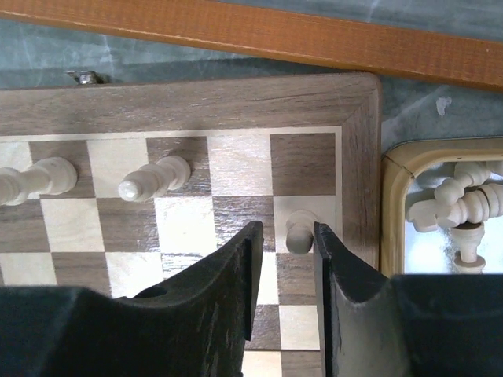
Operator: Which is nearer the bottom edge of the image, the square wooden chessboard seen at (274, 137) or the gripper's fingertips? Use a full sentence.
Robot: The gripper's fingertips are nearer the bottom of the image than the square wooden chessboard seen at (274, 137).
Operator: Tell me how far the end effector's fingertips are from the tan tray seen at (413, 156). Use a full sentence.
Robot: The tan tray seen at (413, 156) sits 6.2 centimetres from the gripper's fingertips.
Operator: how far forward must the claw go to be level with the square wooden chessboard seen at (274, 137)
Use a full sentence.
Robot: Moving straight along its axis, the tool tip reaches the level of the square wooden chessboard after 4.1 centimetres.
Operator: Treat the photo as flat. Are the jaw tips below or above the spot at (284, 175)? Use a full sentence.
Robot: In the photo, the jaw tips are below the spot at (284, 175).
